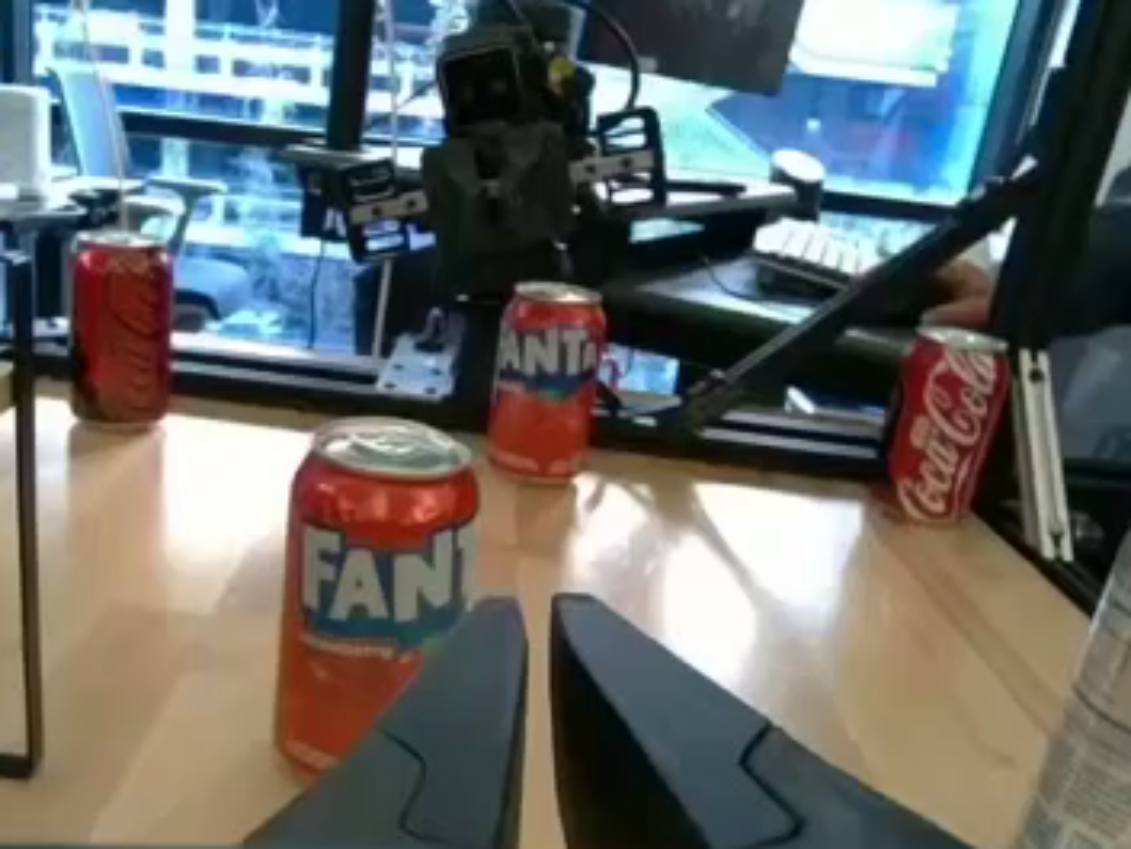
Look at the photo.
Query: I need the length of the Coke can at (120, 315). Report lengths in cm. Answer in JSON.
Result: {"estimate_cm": 12.5}
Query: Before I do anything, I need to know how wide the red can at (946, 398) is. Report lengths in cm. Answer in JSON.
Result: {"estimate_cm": 6.0}
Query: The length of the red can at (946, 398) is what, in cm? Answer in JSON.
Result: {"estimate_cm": 12.6}
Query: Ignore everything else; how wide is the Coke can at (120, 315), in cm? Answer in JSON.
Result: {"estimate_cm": 6.2}
